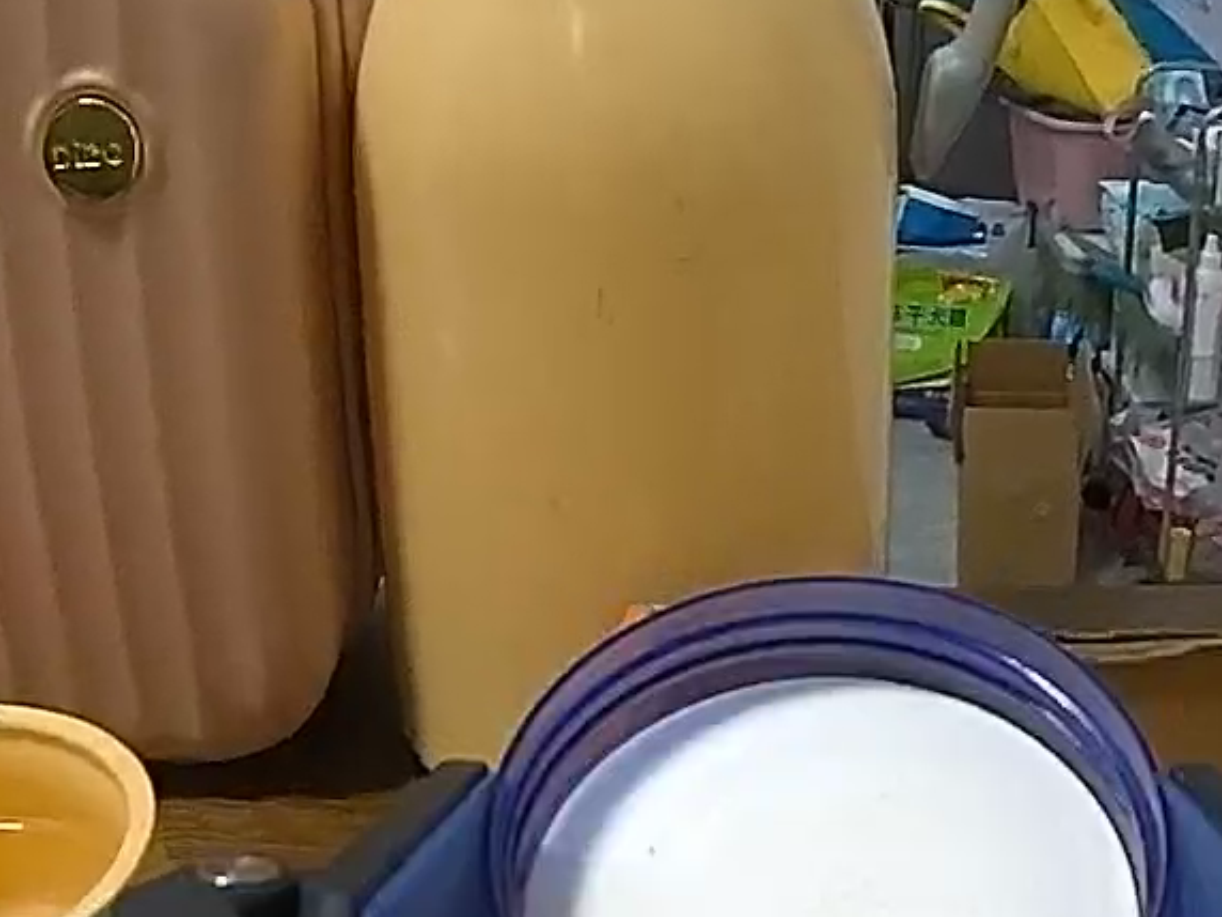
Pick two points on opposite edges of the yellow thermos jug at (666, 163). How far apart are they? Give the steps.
Actual size ≈ 13.2 cm
Edge pixels: (358, 141), (895, 181)
Apparent size = √((895 − 358)² + (181 − 141)²) = 538 px
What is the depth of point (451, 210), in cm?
36.0
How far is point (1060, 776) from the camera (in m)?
0.153
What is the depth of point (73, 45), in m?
0.328
